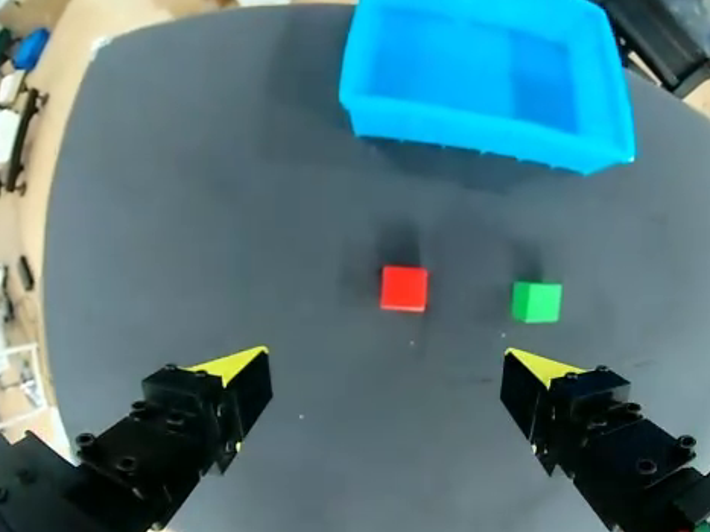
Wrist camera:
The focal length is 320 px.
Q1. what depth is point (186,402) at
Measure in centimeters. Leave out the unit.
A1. 6.9

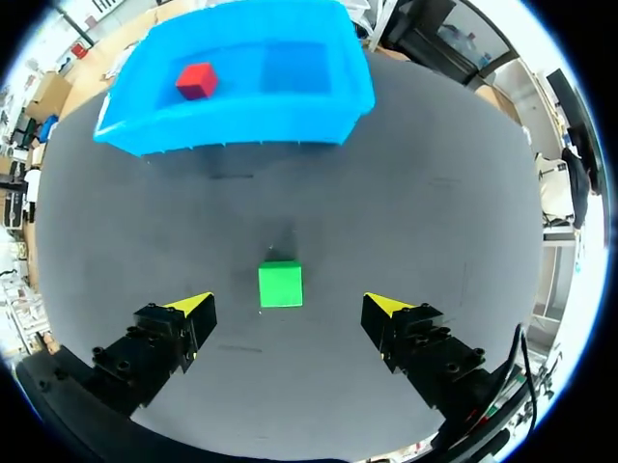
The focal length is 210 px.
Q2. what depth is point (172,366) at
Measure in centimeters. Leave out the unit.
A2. 4.8

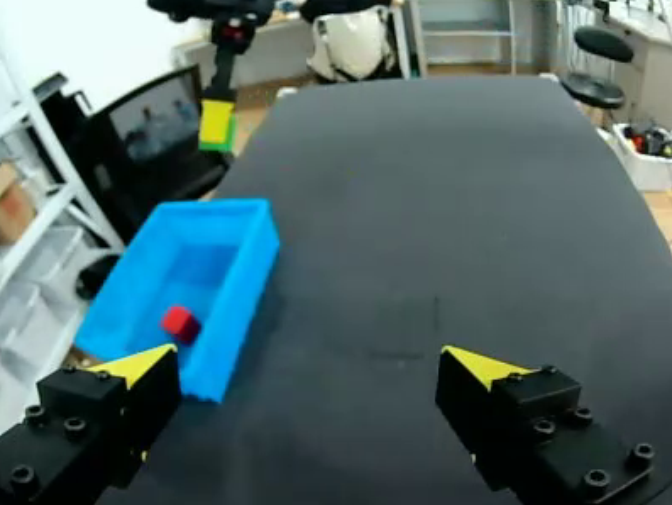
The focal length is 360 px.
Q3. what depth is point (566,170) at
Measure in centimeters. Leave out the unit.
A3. 45.1

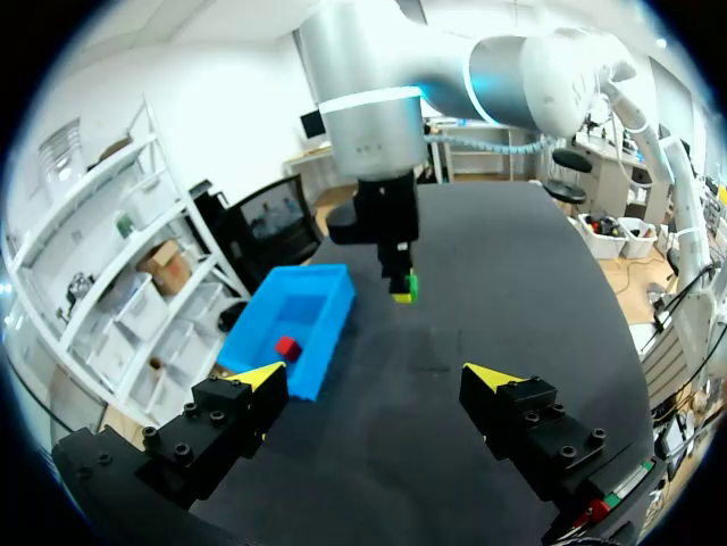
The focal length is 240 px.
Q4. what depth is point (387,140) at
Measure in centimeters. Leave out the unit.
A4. 17.9

